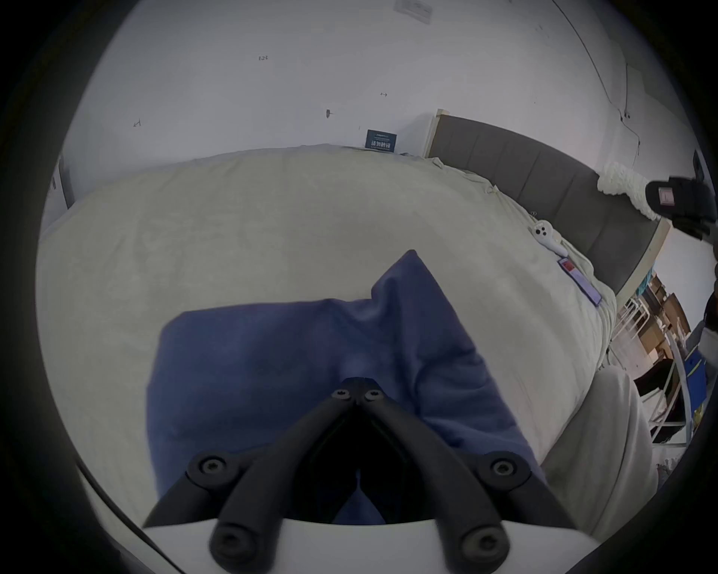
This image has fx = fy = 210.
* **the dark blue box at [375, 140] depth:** 0.973 m
